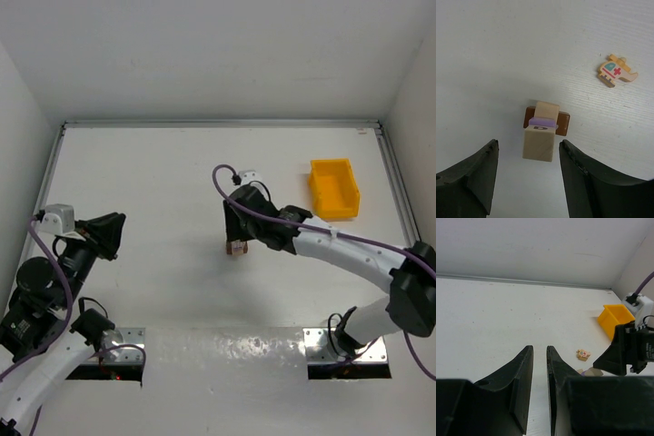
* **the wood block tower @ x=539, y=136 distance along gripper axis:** 2 centimetres
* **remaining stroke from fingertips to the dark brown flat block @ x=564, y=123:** 7 centimetres
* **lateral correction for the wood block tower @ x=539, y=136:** Right by 1 centimetre
